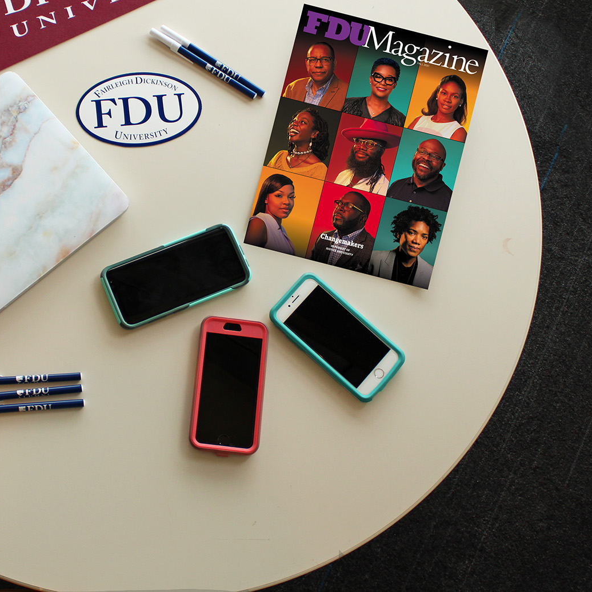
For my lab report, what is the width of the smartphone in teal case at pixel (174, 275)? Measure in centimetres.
7.1 cm wide.
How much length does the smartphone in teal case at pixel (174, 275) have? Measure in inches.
6.0 in.
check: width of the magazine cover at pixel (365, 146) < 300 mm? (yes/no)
Yes.
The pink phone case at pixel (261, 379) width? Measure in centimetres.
Looks like 7.7 cm.
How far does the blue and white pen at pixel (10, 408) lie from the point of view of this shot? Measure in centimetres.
Its depth is about 79.7 cm.
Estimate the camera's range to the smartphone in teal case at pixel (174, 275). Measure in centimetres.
82.5 cm.
